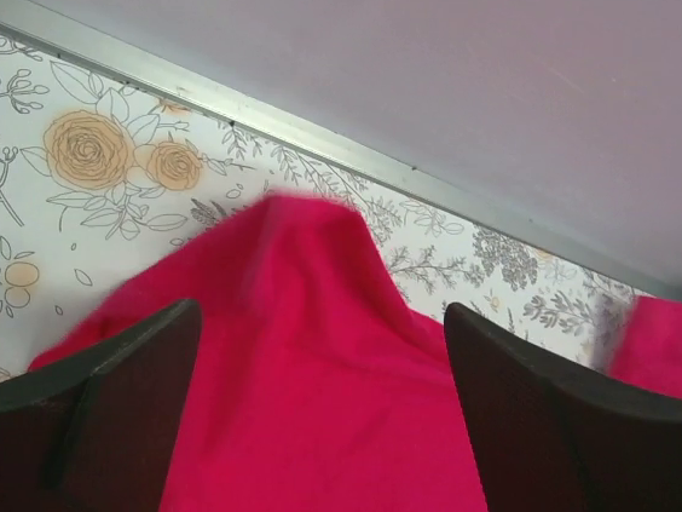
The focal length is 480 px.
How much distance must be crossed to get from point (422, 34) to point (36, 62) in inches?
7.25

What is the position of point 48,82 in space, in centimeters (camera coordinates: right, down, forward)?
(-13.8, -8.2, 21.7)

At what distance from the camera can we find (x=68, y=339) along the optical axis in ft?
0.679

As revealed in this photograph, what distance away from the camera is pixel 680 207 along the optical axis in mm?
381

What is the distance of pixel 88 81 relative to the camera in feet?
0.745

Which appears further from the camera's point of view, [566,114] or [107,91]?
[566,114]

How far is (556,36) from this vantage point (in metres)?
0.223

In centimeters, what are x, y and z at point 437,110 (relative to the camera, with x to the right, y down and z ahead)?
(5.9, -8.9, 29.1)

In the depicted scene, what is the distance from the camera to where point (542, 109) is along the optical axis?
277 millimetres

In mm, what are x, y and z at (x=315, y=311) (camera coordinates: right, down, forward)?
(-15, 33, 279)

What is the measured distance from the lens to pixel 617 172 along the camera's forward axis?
1.109 feet

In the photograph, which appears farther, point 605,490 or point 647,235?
point 647,235

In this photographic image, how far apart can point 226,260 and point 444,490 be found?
0.213m

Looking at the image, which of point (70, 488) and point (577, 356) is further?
point (577, 356)

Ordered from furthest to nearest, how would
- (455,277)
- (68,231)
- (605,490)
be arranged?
(455,277) → (68,231) → (605,490)

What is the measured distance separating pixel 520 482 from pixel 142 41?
0.260m

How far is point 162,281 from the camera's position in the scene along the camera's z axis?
23.0cm

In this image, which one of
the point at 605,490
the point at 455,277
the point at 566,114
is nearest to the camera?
the point at 605,490

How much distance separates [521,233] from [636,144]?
0.400 ft

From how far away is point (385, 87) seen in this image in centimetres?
27.5

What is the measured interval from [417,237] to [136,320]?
19.6 cm

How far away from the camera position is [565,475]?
7.7 cm

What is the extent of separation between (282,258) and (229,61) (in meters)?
0.115
